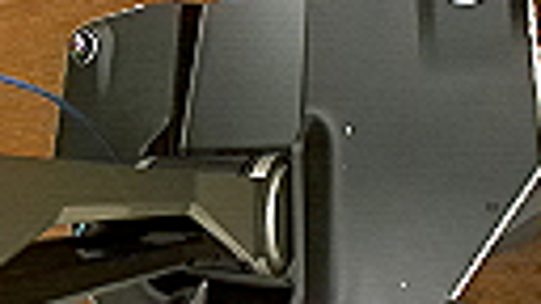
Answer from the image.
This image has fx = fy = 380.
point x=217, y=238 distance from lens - 315 mm
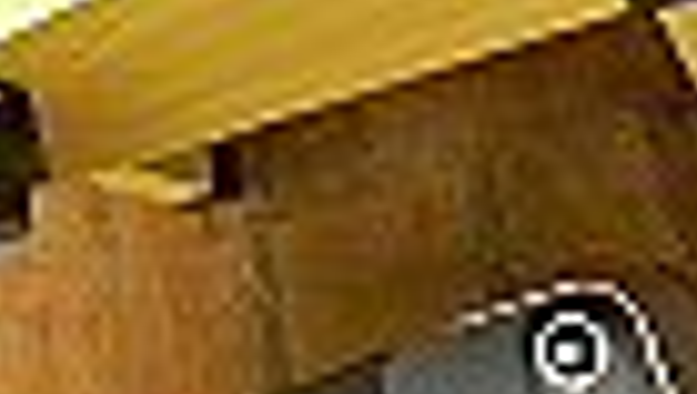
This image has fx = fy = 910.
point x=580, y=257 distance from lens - 984 mm
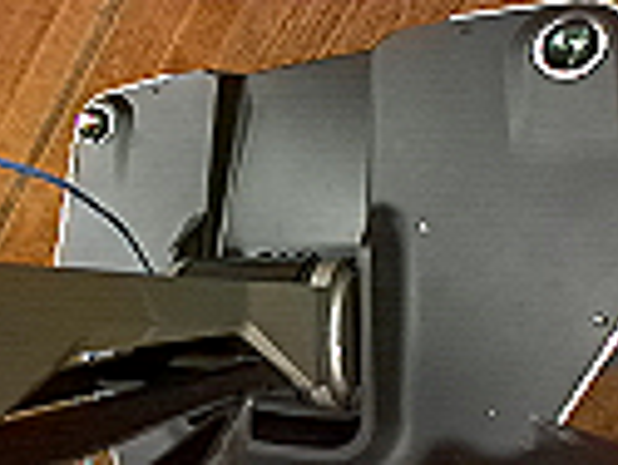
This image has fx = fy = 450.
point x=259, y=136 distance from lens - 540 mm
